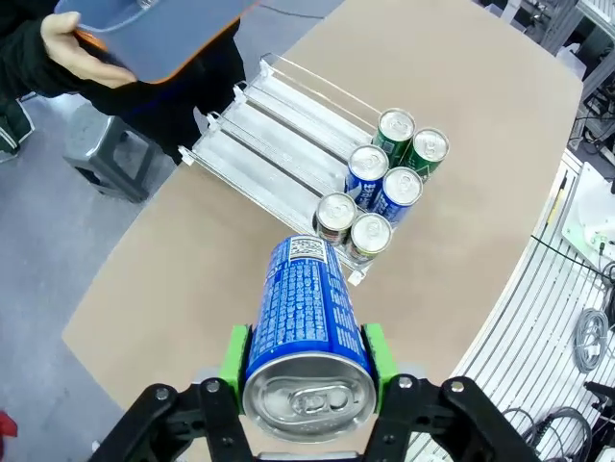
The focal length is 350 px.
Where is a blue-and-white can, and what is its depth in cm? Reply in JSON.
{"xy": [402, 187], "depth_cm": 42.5}
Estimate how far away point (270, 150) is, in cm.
59.1
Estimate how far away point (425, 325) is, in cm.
52.4
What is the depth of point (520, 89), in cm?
61.3
